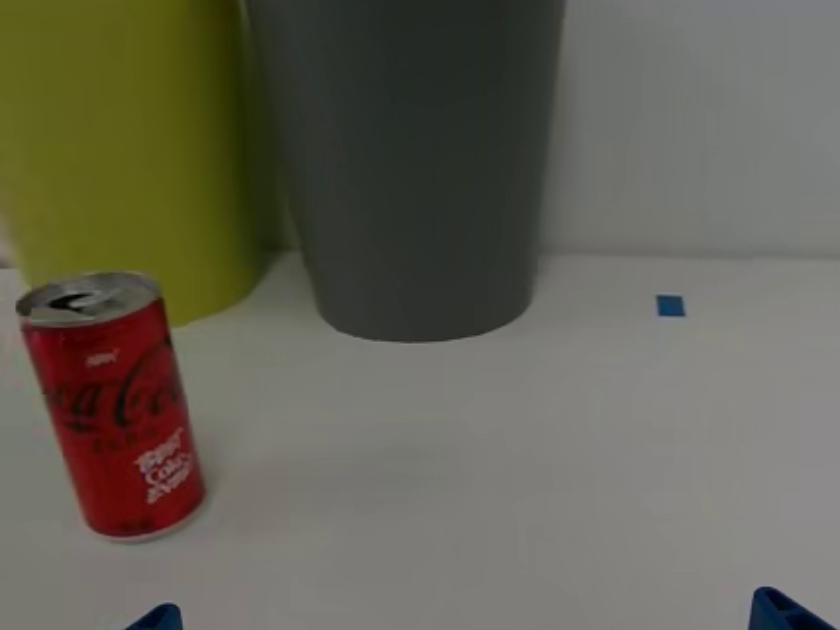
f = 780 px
Operator: how long is the can
Robot: 10.9 cm.
Operator: Is it the gray bin or the can that's farther from the camera?
Robot: The gray bin.
